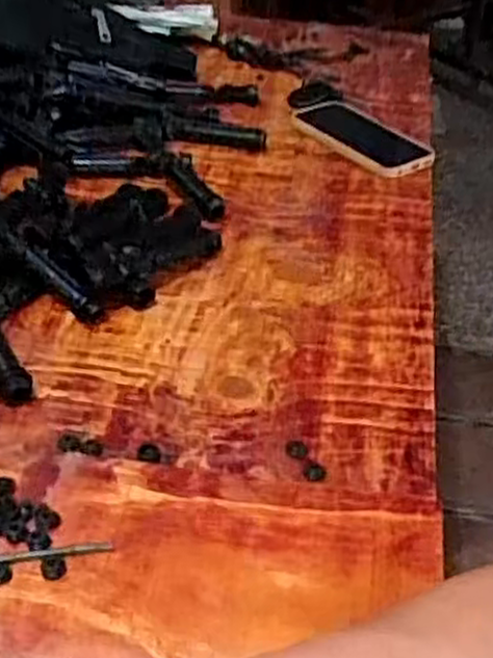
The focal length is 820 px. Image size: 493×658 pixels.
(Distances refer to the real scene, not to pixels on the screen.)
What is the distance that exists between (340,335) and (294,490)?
16.8 centimetres

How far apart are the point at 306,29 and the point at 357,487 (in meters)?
0.843

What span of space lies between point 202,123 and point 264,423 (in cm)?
45.7

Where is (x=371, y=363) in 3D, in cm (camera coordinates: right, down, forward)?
(9.7, 2.6, 62.5)

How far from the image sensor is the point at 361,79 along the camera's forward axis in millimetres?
1061

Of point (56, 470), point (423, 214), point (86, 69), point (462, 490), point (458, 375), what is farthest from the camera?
point (458, 375)

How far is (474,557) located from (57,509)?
3.071 feet

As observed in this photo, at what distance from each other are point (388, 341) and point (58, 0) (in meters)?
0.621

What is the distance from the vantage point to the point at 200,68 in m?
1.046

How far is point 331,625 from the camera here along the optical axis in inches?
17.42

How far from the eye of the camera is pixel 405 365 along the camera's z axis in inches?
24.52

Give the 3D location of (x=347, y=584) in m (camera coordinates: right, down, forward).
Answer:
(0.059, 0.148, 0.463)

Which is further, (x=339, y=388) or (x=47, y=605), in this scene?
(x=339, y=388)

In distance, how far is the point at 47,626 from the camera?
0.440 meters

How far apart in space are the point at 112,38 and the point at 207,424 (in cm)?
60.8

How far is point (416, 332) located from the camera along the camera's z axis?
2.146ft

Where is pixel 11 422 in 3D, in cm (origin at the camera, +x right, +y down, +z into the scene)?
(-16.2, 6.5, 57.2)

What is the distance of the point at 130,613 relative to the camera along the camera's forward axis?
44.6 cm

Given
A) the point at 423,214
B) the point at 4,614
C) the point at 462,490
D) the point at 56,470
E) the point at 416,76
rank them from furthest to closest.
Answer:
the point at 462,490, the point at 416,76, the point at 423,214, the point at 56,470, the point at 4,614

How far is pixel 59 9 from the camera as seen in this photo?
97.9 cm

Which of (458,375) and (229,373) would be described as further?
(458,375)

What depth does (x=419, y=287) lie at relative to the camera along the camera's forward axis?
2.301 ft

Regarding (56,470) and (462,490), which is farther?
(462,490)
